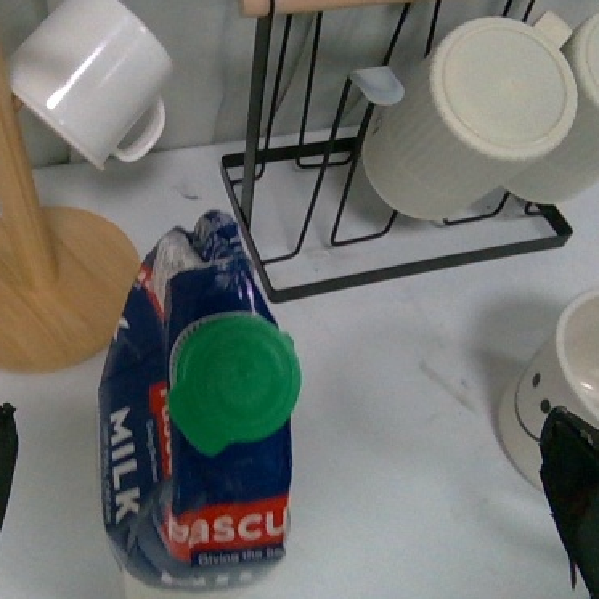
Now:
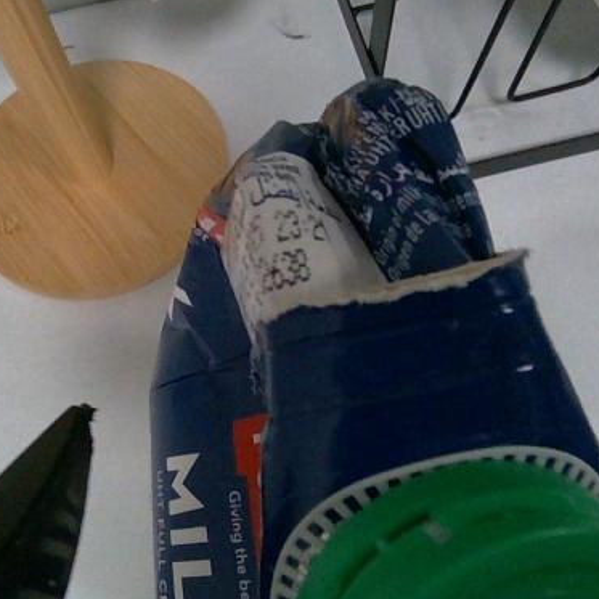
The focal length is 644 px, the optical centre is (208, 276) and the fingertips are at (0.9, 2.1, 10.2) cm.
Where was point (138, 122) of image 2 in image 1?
[78, 250]
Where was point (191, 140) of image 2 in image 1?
[116, 263]
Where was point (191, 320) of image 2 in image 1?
[128, 335]
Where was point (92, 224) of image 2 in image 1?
[41, 318]
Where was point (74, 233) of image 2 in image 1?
[27, 324]
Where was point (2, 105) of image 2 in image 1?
out of view
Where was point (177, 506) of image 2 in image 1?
[116, 439]
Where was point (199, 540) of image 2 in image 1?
[129, 452]
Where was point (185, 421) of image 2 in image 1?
[121, 393]
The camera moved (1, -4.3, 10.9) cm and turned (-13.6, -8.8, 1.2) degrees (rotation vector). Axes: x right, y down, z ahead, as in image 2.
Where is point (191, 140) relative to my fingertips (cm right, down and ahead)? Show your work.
Match in image 1: (116, 263)
Lens distortion: small
With the camera's turn undone = (116, 263) rotated by (13.6, 8.8, -1.2) degrees = (213, 108)
Parallax in y = 108 - 140 = -32 px
Pixels from centre = 108 - 276 = -168 px
Depth = (focal length · move down - pixels from centre · move ahead) / parallax = (644 · (-4.3) - (-168) · 10.9) / (-32) = (-2769.2 - (-1831.2)) / (-32) = -938 / (-32) = 29.3 cm
Right of the camera = (x - centre x) · depth / focal length = (191 - 208) · 29.3 / 644 = -0.8 cm
Down from the camera = (y - centre y) · depth / focal length = (140 - 276) · 29.3 / 644 = -6.2 cm
Offset = (right, down, depth) - fingertips = (-0.8, -6.2, 29.3) - (0.9, 2.1, 10.2) = (-1.7, -8.3, 19.1) cm
If I closed now, would that point be between the fingertips? no
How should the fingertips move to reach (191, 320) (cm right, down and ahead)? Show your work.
Match in image 1: (128, 335)
Lens distortion: small
With the camera's turn undone = (128, 335) rotated by (13.6, 8.8, -1.2) degrees = (227, 182)
Parallax in y = 182 - 320 = -138 px
Pixels from centre = 182 - 276 = -94 px
Depth = (focal length · move down - pixels from centre · move ahead) / parallax = (644 · (-4.3) - (-94) · 10.9) / (-138) = (-2769.2 - (-1024.6)) / (-138) = -1744.6 / (-138) = 12.6 cm
Right of the camera = (x - centre x) · depth / focal length = (191 - 208) · 12.6 / 644 = -0.3 cm
Down from the camera = (y - centre y) · depth / focal length = (320 - 276) · 12.6 / 644 = 0.9 cm
Offset = (right, down, depth) - fingertips = (-0.3, 0.9, 12.6) - (0.9, 2.1, 10.2) = (-1.2, -1.2, 2.4) cm
If I closed now, would that point be between the fingertips? no
